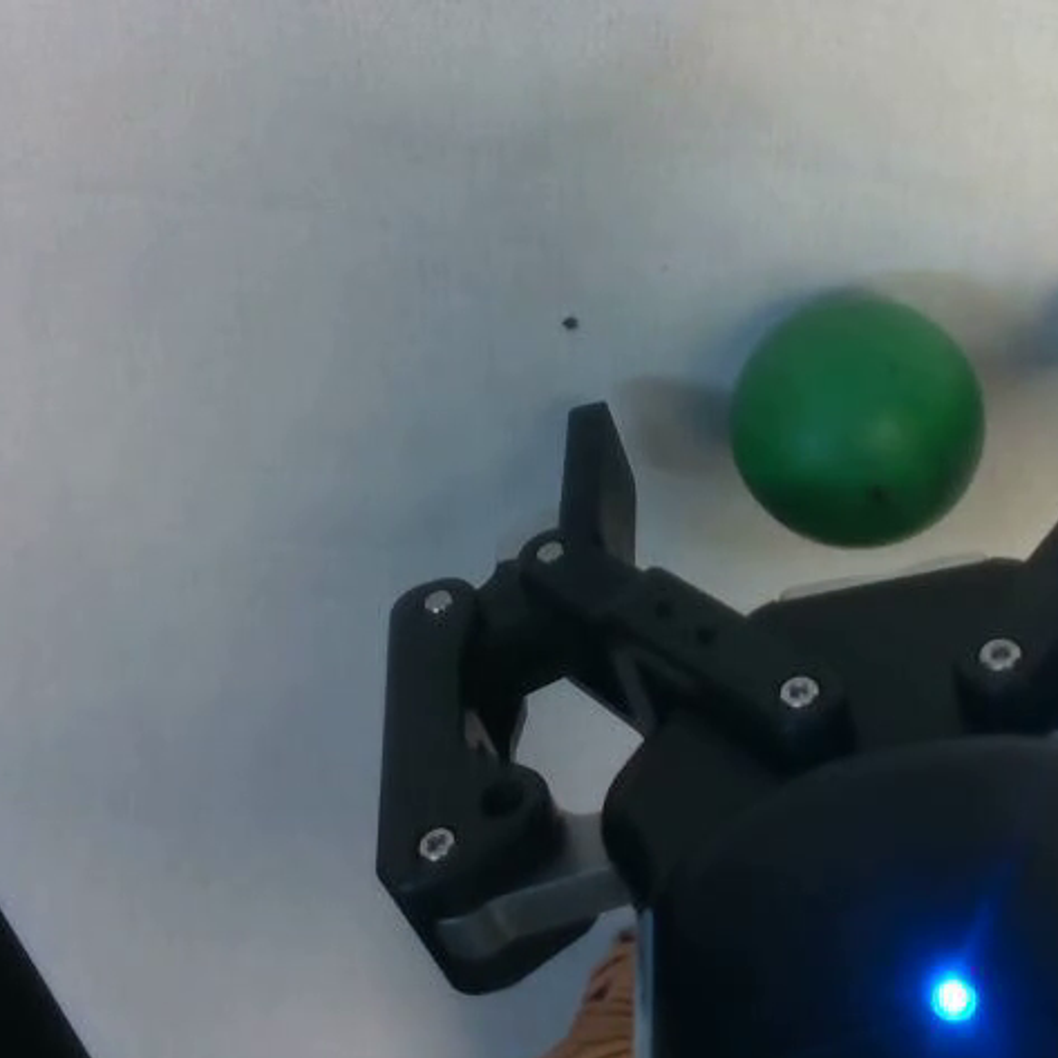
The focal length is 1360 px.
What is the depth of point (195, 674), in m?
0.316
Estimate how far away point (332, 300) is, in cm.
25.1
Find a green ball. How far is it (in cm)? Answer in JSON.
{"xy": [855, 412], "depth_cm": 21.6}
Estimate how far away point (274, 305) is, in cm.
25.2
